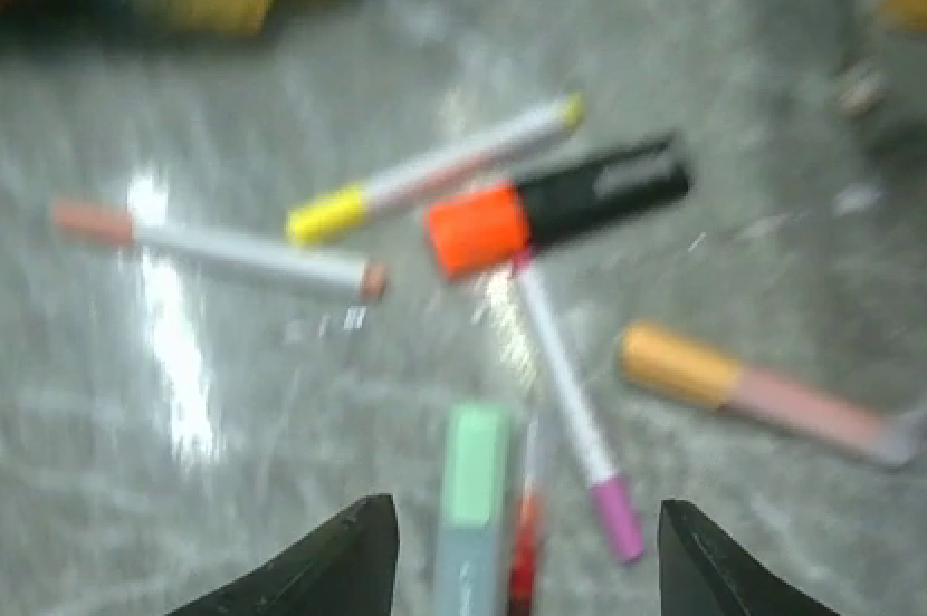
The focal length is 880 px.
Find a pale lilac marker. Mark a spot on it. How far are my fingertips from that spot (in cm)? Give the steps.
Where the fingertips would meet: pixel (521, 519), depth: about 14.9 cm
Pale lilac marker: pixel (584, 431), depth: about 33.2 cm
Ahead = object depth - fingertip depth = 33.2 - 14.9 = 18.3 cm
Right of the fingertips: about 1.7 cm
Down from the fingertips: about -1.0 cm
Straight-line distance = sqrt(ahead^2 + right^2 + down^2) = sqrt(18.3^2 + 1.7^2 + (-1.0)^2) = 18.4 cm
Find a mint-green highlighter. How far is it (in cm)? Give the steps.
Location: (479, 427)
Opposite edges: (436, 566), (499, 571)
Apparent span = sqrt((499 - 436)^2 + (571 - 566)^2) = 63 px
Real span: about 2.3 cm
Distance = focal length * real span / apparent span = 880 * 2.3 / 63 = 32.1 cm
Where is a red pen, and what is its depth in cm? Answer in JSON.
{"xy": [528, 516], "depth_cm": 33.0}
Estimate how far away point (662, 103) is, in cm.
36.2
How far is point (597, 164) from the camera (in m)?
0.342
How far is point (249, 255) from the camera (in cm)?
33.0
